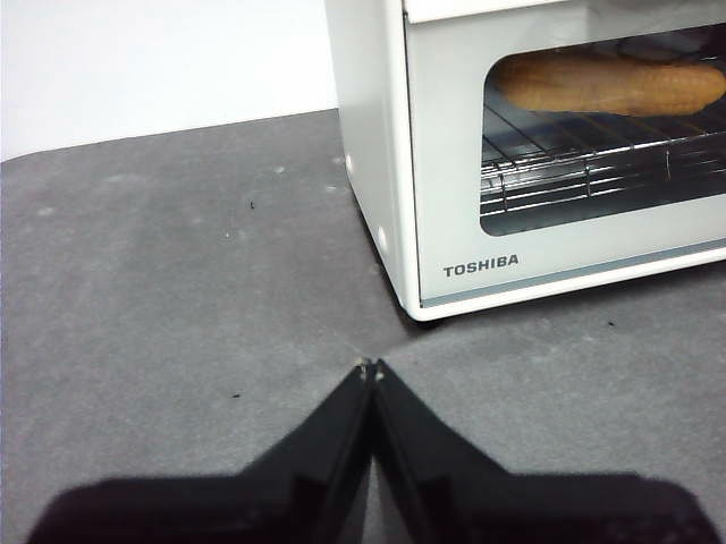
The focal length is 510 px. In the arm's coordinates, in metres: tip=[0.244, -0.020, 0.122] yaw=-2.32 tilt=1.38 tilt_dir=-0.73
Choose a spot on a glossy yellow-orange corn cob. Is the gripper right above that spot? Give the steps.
Glossy yellow-orange corn cob: at (692, 93)
Where the gripper would land: below the picture
Offset right in the picture ≈ 0.168 m
Offset up in the picture ≈ 0.189 m
Picture right, in the arm's axes = (cos(yaw), sin(yaw)) = (cos(-2.32), sin(-2.32)) = (-0.681, -0.732)
Picture up, in the arm's axes = (-sin(yaw), cos(yaw)) = (0.732, -0.681)
Move = offset right · picture right + offset up · picture up = 0.168 · (-0.681, -0.732) + 0.189 · (0.732, -0.681) = (0.024, -0.252) m
Target = tip + move = (0.244, -0.020) + (0.024, -0.252) = (0.268, -0.272) m
Length of the move = √(0.024² + (-0.252)²) = 0.253 m
Lined up (within 0.02 m)? 0.253 ≥ 0.02, so no
